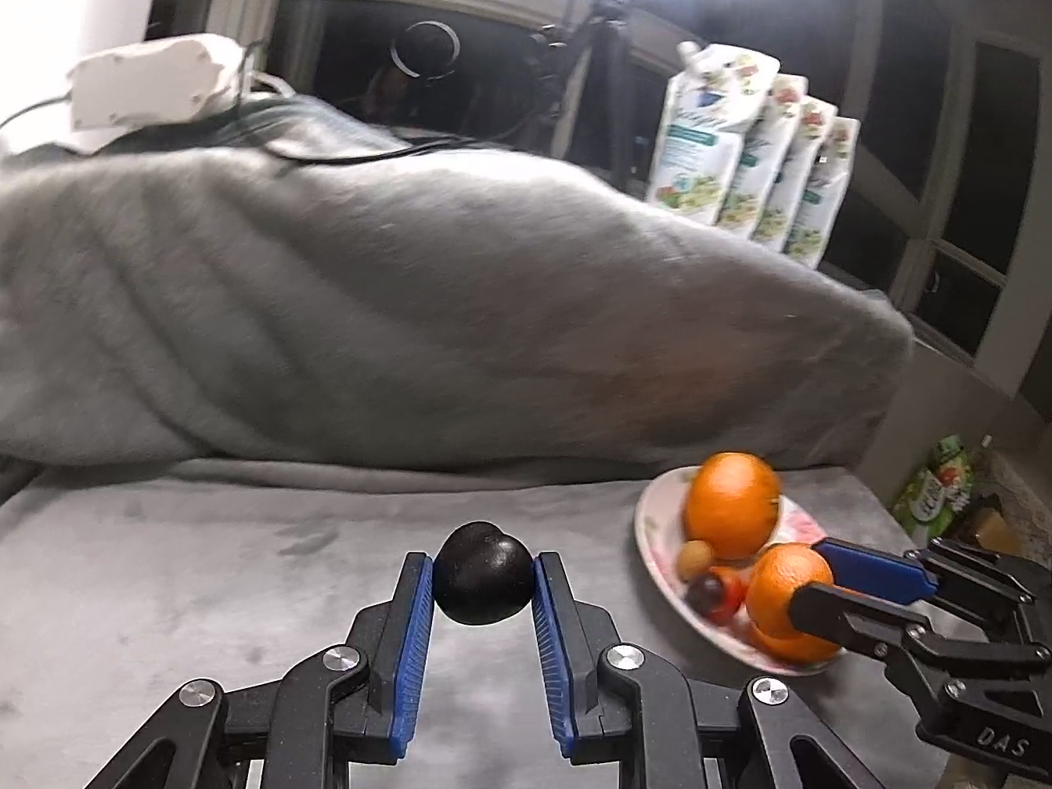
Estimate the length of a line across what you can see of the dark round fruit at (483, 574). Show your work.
Physical span ≈ 2.7 cm
Opposite edges: (483, 521), (483, 625)
Apparent span = 625 − 521 = 104 px
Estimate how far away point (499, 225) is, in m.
0.219
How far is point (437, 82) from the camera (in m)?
1.162
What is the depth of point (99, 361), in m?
0.208
